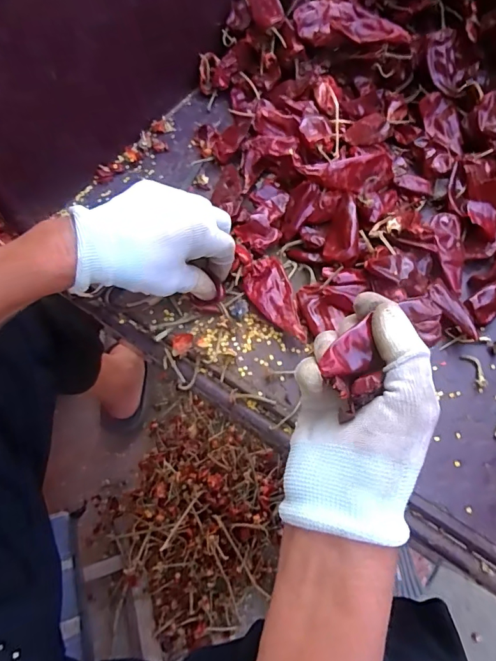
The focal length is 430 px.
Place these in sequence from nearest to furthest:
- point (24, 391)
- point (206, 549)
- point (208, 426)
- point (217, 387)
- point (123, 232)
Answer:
point (123, 232)
point (217, 387)
point (24, 391)
point (206, 549)
point (208, 426)

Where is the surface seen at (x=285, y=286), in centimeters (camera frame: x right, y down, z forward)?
(3.5, -4.1, 39.2)

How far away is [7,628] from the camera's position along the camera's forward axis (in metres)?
0.409

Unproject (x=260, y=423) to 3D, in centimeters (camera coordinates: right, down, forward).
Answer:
(1.1, 7.6, 36.7)

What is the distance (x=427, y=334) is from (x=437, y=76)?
1.156ft

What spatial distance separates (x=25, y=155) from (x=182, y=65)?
0.708 feet

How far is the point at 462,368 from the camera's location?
36.7 centimetres

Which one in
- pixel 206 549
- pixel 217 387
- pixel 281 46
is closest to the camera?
pixel 217 387

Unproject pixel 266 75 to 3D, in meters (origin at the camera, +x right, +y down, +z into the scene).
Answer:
(0.023, -0.304, 0.494)

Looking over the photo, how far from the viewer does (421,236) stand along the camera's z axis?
386mm

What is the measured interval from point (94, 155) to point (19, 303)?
9.89 inches

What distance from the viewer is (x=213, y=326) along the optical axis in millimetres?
398

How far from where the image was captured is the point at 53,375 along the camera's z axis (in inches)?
17.66

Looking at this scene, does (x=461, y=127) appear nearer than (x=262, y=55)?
Yes

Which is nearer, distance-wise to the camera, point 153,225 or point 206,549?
point 153,225

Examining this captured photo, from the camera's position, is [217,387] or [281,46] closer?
[217,387]

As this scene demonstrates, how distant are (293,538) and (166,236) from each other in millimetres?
210

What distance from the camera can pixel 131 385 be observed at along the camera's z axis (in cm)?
72.9

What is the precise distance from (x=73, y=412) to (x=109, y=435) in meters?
0.076

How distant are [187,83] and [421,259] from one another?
363mm

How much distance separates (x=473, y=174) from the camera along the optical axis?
1.287 ft

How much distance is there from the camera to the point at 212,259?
36.8cm

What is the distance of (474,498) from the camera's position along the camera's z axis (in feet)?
1.075
